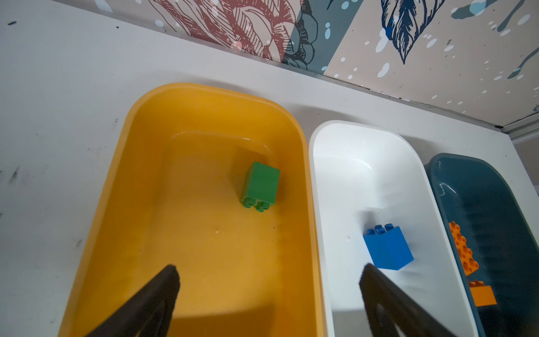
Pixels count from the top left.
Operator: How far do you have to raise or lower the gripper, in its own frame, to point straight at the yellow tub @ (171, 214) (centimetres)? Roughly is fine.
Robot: Go 4cm down.
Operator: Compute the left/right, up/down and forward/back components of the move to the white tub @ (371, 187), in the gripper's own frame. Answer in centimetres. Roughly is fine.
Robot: You'd move 16cm right, 7cm down and 18cm forward.
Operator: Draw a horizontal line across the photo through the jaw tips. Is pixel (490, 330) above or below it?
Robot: Pixel (490, 330) appears below the jaw tips in the photo.
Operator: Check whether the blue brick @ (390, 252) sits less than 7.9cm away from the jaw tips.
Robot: No.
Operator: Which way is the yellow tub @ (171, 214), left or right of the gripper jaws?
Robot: Left!
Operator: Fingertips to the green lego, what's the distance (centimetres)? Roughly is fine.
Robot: Looks like 11cm.
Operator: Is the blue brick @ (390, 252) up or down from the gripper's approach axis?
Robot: Move down.
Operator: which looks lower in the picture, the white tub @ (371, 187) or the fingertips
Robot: The fingertips are lower in the picture.
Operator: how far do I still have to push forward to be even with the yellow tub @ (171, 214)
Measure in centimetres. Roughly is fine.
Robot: About 9cm.
